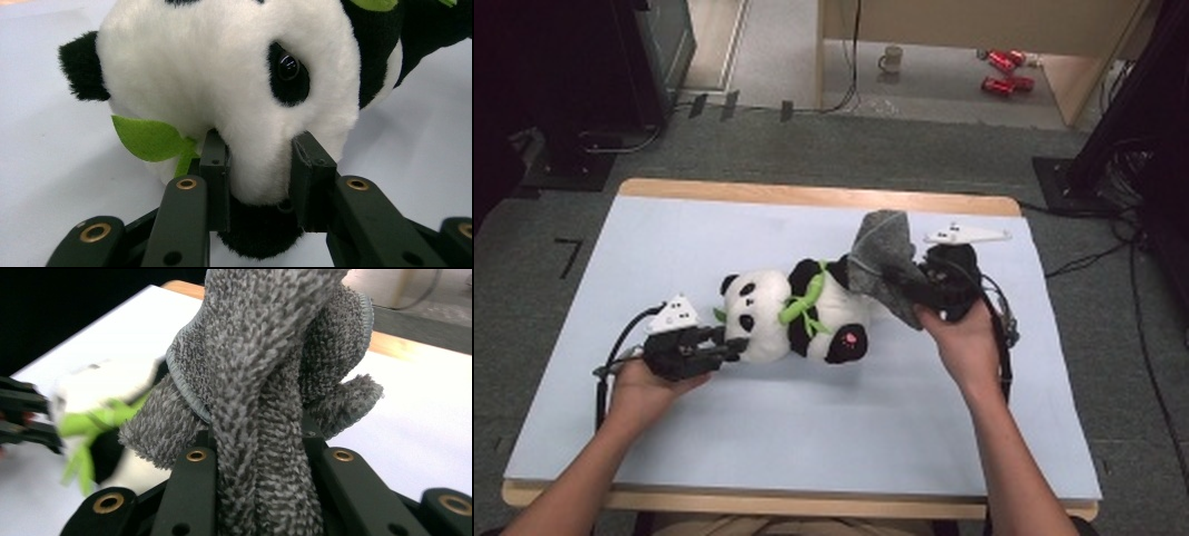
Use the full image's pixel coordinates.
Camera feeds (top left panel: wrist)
lens-to-green leaf at pixel (148,138) distance:
4.4 in
lens-to-surface at (227,77) distance:
3.8 in
lens-to-surface at (124,209) distance:
5.4 in
lens-to-surface at (317,197) distance:
2.9 in
lens-to-surface at (200,183) distance:
2.8 in
lens-to-surface at (372,183) distance:
2.7 in
the surface at (398,148) z distance from camera:
8.2 in
